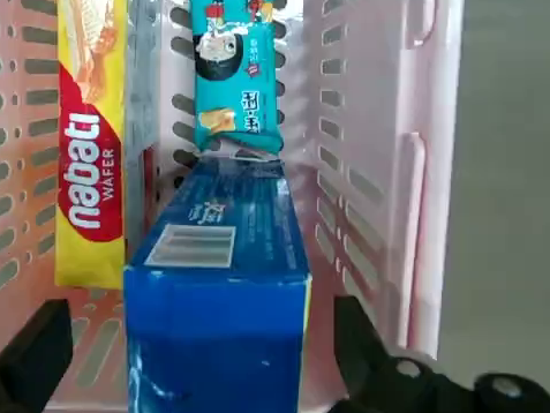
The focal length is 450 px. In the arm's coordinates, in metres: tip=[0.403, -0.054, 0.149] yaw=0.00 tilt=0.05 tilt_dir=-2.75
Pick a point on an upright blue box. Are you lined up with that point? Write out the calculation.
Upright blue box: pixel (218, 292)
Where the gripper would land: (206, 300)
Offset right in the picture ≈ 0.007 m
Offset up in the picture ≈ 0.017 m
Picture right, in the arm's axes = (cos(yaw), sin(yaw)) = (cos(0.00), sin(0.00)) = (1.000, 0.000)
Picture up, in the arm's axes = (-sin(yaw), cos(yaw)) = (0.000, 1.000)
Move = offset right × picture right + offset up × picture up = 0.007 × (1.000, 0.000) + 0.017 × (0.000, 1.000) = (0.007, 0.017) m
New position = tip + move = (0.403, -0.054) + (0.007, 0.017) = (0.410, -0.037) m
Distance to move = √(0.007² + 0.017²) = 0.018 m
Lined up (within 0.02 m)? 0.018 < 0.02, so yes
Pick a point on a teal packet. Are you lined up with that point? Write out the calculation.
Teal packet: pixel (232, 55)
Where the gripper would land: (206, 300)
Offset right in the picture ≈ 0.005 m
Offset up in the picture ≈ 0.090 m
Picture right, in the arm's axes = (cos(yaw), sin(yaw)) = (cos(0.00), sin(0.00)) = (1.000, 0.000)
Picture up, in the arm's axes = (-sin(yaw), cos(yaw)) = (0.000, 1.000)
Move = offset right × picture right + offset up × picture up = 0.005 × (1.000, 0.000) + 0.090 × (0.000, 1.000) = (0.005, 0.090) m
New position = tip + move = (0.403, -0.054) + (0.005, 0.090) = (0.408, 0.036) m
Distance to move = √(0.005² + 0.090²) = 0.090 m
Lined up (within 0.02 m)? 0.090 ≥ 0.02, so no
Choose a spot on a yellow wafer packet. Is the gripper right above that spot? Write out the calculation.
Yellow wafer packet: pixel (92, 97)
Where the gripper would land: (206, 300)
Offset right in the picture ≈ -0.054 m
Offset up in the picture ≈ 0.069 m
Picture right, in the arm's axes = (cos(yaw), sin(yaw)) = (cos(0.00), sin(0.00)) = (1.000, 0.000)
Picture up, in the arm's axes = (-sin(yaw), cos(yaw)) = (0.000, 1.000)
Move = offset right × picture right + offset up × picture up = -0.054 × (1.000, 0.000) + 0.069 × (0.000, 1.000) = (-0.054, 0.069) m
New position = tip + move = (0.403, -0.054) + (-0.054, 0.069) = (0.349, 0.015) m
Distance to move = √((-0.054)² + 0.069²) = 0.088 m
Lined up (within 0.02 m)? 0.088 ≥ 0.02, so no
